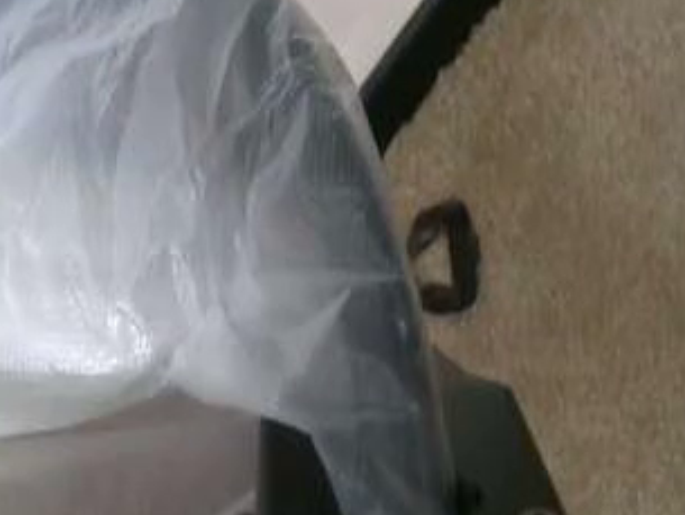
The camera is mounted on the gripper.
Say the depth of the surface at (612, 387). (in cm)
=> The surface at (612, 387) sits about 43.0 cm away.
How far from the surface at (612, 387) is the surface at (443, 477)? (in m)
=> Estimated: 0.360 m.
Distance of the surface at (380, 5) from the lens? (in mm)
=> Estimated at 509 mm.
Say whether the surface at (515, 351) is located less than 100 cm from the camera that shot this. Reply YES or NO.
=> YES
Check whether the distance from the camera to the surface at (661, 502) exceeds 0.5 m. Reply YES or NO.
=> NO
